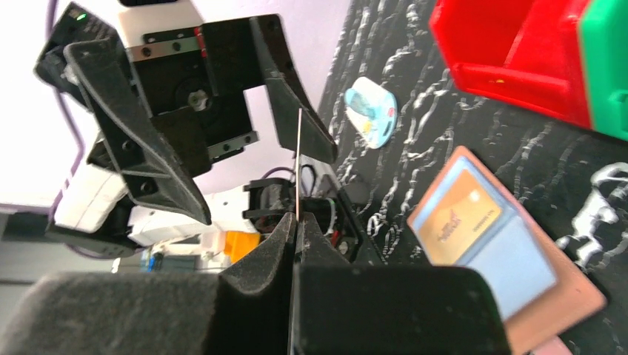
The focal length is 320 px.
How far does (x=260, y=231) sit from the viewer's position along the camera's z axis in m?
0.48

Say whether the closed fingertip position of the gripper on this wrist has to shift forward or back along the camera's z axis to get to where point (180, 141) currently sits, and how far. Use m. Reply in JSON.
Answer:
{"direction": "forward", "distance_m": 0.076}

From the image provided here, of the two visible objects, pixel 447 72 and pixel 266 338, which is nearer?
pixel 266 338

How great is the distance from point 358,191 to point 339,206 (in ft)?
0.19

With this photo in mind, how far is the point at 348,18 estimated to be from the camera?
62.8cm

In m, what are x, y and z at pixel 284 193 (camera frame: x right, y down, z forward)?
(-0.045, 0.019, 0.488)

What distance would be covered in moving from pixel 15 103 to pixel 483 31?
0.79m

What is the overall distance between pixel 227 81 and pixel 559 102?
0.21m

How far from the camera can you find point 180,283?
33 millimetres

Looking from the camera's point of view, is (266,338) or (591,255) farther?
(591,255)

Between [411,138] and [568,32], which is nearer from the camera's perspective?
[568,32]

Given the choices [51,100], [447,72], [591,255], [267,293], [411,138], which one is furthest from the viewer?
[51,100]

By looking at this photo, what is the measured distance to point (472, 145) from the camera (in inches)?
11.46

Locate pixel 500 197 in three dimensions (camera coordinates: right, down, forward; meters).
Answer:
(0.143, 0.013, 0.245)

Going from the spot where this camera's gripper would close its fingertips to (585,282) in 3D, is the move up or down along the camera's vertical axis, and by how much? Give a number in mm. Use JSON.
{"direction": "down", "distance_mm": 43}

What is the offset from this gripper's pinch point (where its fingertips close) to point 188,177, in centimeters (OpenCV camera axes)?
(-6.1, -2.0, 2.5)

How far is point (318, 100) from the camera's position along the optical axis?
749mm

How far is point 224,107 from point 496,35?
0.22 m

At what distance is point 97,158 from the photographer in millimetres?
329

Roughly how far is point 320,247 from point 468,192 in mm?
217

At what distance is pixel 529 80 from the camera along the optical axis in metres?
0.20

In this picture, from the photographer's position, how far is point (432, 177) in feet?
1.10

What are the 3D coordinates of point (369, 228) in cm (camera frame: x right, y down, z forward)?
(7.5, 6.5, 44.0)

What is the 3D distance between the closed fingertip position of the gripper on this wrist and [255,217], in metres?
0.33

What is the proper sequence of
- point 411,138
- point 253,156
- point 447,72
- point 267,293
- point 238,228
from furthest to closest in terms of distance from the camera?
point 253,156 > point 238,228 > point 411,138 > point 447,72 > point 267,293

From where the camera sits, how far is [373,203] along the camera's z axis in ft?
1.45

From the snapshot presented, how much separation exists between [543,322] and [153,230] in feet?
1.56
